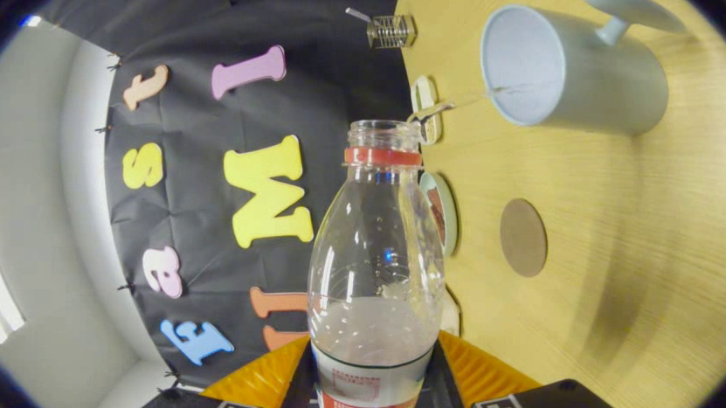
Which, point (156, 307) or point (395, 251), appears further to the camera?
point (156, 307)

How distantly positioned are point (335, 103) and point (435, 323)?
2.755ft

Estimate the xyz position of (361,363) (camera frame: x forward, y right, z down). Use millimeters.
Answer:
(100, -1, 77)

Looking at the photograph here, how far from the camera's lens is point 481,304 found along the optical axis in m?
0.429

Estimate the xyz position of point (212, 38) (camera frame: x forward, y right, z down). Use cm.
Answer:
(77.1, -57.8, -74.2)

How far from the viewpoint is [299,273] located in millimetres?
848

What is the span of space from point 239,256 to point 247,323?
286 millimetres

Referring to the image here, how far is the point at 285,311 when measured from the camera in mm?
848

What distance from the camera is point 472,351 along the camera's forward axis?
107 millimetres

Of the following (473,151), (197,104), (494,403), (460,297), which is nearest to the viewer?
(494,403)

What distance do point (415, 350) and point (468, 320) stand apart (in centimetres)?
46.1

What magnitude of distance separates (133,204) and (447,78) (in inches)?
45.96

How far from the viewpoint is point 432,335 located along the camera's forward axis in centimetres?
10.8

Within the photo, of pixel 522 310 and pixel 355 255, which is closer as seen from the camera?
pixel 355 255

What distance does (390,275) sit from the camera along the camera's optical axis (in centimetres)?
10.2

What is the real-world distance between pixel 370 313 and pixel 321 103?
843mm

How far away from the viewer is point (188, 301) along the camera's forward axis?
0.849 m

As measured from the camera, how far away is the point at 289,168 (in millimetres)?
839

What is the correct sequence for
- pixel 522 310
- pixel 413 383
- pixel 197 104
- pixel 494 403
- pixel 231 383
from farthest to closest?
pixel 197 104, pixel 522 310, pixel 413 383, pixel 231 383, pixel 494 403

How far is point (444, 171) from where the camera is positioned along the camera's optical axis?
0.578 m

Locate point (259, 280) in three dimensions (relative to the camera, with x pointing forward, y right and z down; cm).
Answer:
(85.0, -34.3, 28.3)

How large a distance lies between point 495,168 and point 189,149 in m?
0.939

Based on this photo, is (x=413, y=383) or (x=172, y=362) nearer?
(x=413, y=383)
